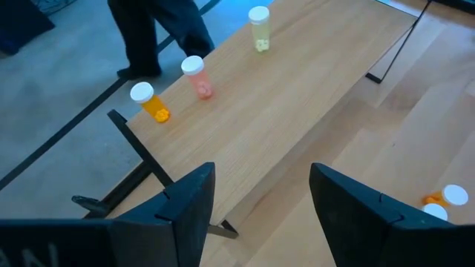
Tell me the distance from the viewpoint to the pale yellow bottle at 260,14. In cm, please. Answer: Approximately 30.7 cm.
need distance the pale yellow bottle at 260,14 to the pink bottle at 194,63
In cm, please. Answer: Approximately 10.8 cm.
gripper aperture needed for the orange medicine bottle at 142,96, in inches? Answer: Approximately 0.9 in.
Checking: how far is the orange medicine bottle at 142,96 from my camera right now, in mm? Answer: Approximately 281 mm.
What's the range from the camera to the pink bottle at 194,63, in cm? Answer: Approximately 28.8 cm.
